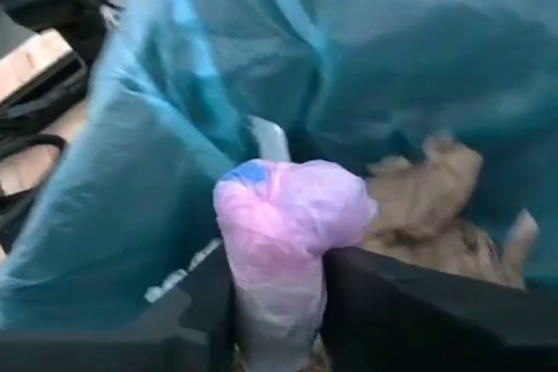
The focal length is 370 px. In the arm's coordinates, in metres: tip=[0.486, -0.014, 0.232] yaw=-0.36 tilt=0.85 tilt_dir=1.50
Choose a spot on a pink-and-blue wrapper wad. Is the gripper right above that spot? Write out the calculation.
Pink-and-blue wrapper wad: at (291, 208)
Spot straight below the gripper: (271, 251)
Gap right in the image: about 0.011 m
Gap up in the image: about 0.001 m
Image right, in the arm's axes = (cos(yaw), sin(yaw)) = (cos(-0.36), sin(-0.36)) = (0.936, -0.352)
Image up, in the arm's axes = (-sin(yaw), cos(yaw)) = (0.352, 0.936)
Move = gap right * image right + gap up * image up = 0.011 * (0.936, -0.352) + 0.001 * (0.352, 0.936) = (0.011, -0.003) m
Target = tip + move = (0.486, -0.014) + (0.011, -0.003) = (0.497, -0.017) m
Length of the move = sqrt(0.011^2 + (-0.003)^2) = 0.011 m
Lined up (within 0.02 m)? 0.011 < 0.02, so yes
